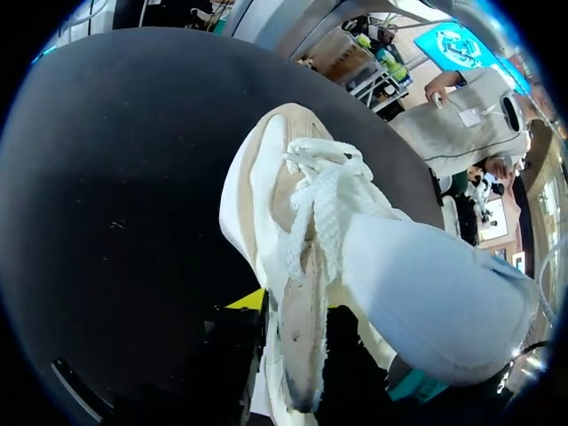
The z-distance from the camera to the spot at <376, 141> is 13.1 inches.
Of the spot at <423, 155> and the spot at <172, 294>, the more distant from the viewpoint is the spot at <423, 155>.
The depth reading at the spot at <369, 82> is 52.4 inches.
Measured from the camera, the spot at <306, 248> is 3.0 inches away.
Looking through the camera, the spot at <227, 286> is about 5.4 inches away.
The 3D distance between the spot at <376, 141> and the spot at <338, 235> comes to 14.1 inches.
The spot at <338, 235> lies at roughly 2.7 inches from the camera.
